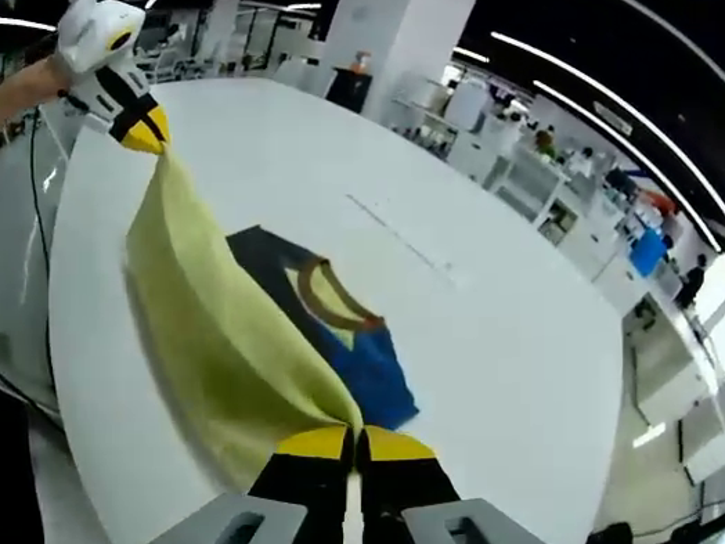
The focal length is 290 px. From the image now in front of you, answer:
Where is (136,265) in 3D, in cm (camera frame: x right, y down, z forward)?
(-24.5, -1.2, 25.0)

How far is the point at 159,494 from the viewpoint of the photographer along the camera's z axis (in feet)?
0.476

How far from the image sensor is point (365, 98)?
2.577 meters

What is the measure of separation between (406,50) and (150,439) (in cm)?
324.7

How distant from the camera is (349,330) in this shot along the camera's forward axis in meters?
0.338

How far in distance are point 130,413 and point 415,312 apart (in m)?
0.369

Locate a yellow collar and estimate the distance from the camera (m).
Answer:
(332,296), 0.371 m

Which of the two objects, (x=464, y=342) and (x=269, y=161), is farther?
(x=269, y=161)

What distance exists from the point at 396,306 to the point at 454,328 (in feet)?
0.305

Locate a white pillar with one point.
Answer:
(395,20)

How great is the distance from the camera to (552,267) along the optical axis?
706 millimetres

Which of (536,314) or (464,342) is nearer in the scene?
(464,342)

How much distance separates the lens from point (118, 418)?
0.174 m

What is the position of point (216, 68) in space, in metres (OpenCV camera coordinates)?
(-2.602, -3.828, 3.956)

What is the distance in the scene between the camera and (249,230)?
0.416m

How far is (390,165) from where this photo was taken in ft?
2.694

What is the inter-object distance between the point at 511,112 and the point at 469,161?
252.5 cm

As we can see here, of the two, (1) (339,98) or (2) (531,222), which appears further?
(1) (339,98)

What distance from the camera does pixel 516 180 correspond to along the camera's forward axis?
196.6 cm
